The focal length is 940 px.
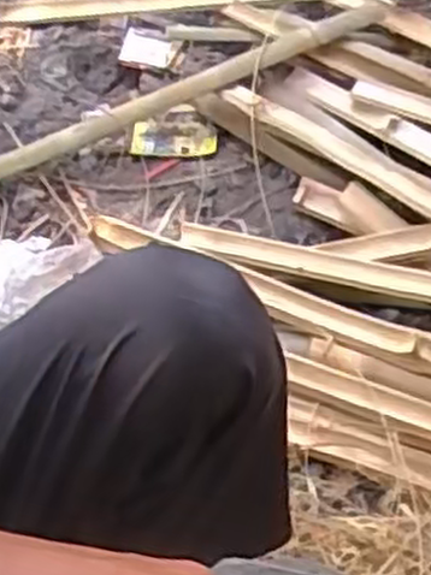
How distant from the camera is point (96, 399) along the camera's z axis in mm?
460

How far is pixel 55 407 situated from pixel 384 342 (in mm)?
556

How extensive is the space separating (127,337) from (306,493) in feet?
1.643

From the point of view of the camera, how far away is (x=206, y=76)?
1141 millimetres

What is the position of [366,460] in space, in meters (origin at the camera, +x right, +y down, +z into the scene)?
(0.151, 0.172, 0.932)

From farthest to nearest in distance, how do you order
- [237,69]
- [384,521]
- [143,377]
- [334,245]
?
[237,69], [334,245], [384,521], [143,377]

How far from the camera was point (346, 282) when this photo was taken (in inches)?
39.79

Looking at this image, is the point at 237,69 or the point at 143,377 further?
the point at 237,69

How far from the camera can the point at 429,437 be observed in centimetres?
92.2

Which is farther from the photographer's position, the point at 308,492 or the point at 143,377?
the point at 308,492

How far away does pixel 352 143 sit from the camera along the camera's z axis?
43.55 inches

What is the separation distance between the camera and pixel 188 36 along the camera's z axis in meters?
1.216

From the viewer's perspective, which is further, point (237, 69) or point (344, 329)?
point (237, 69)

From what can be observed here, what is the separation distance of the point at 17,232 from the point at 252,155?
0.967 feet

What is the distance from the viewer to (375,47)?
116.5cm

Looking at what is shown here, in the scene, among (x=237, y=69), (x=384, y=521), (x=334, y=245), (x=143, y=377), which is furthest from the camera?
(x=237, y=69)

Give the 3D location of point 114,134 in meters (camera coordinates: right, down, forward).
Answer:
(-0.123, -0.188, 1.156)

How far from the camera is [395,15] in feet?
3.905

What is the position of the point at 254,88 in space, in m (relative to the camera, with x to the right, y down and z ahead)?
(0.049, -0.247, 1.170)

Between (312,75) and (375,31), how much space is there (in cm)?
10.3

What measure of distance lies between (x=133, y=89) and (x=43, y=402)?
0.784 m

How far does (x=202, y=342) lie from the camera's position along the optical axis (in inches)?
18.35

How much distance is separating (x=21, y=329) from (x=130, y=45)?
794 mm
